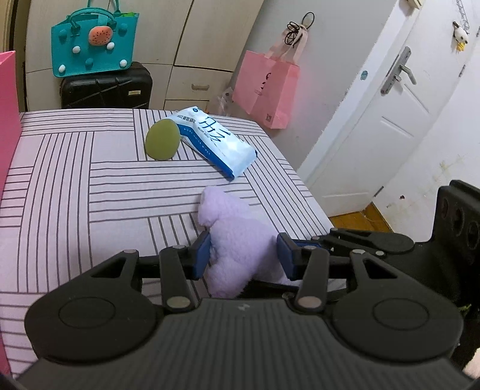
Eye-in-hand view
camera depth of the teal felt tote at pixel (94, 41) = 46.5 cm
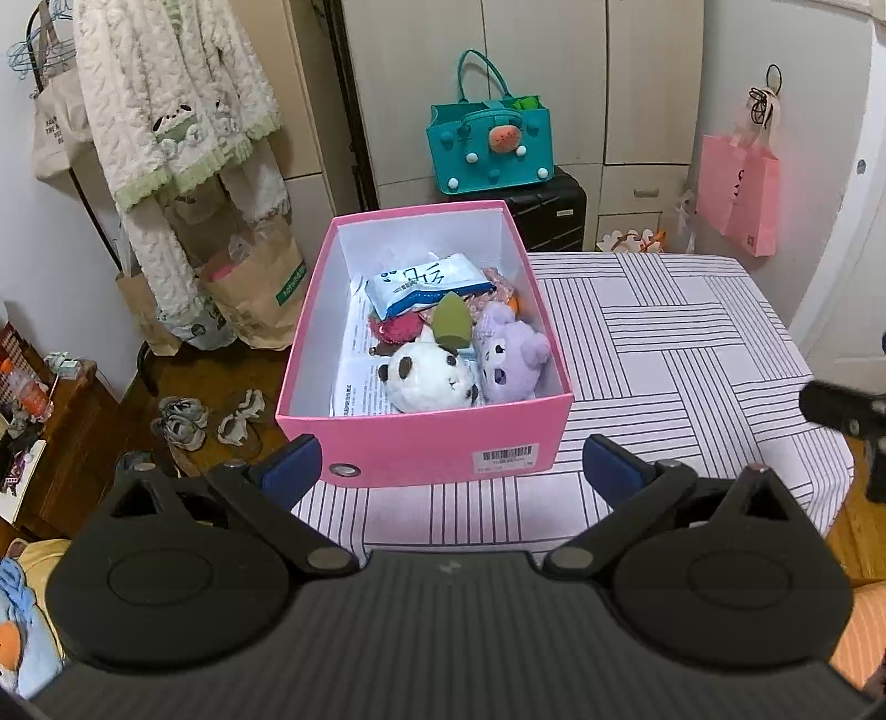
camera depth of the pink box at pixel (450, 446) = 29.2 cm
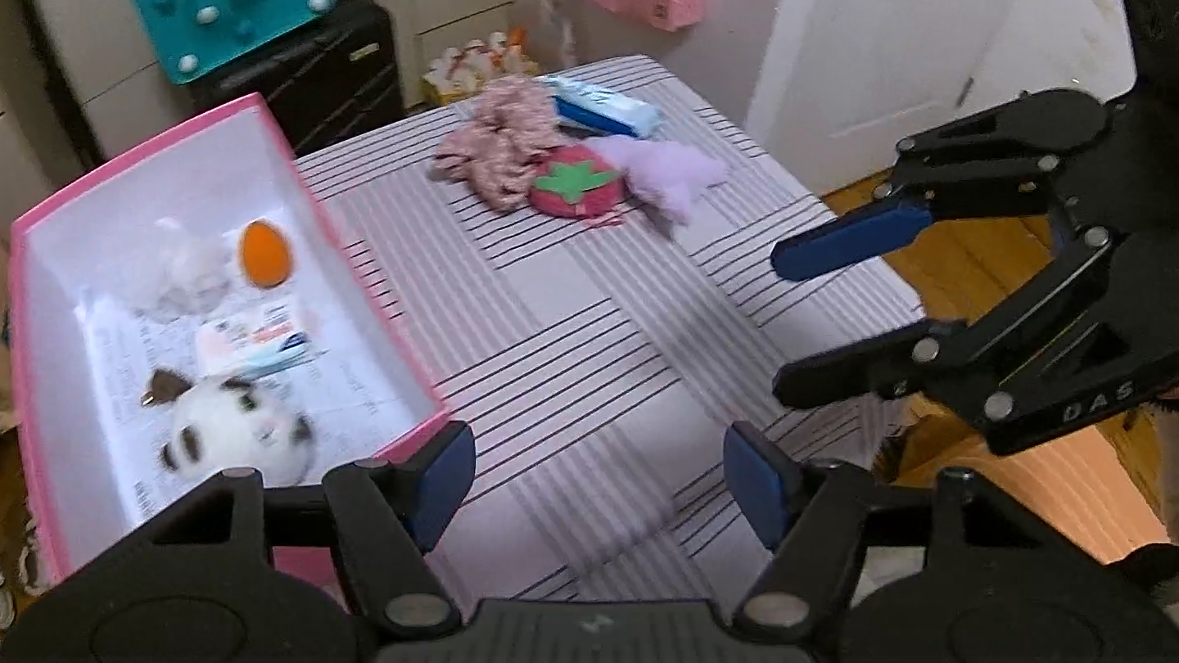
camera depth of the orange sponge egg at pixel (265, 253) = 37.6 cm
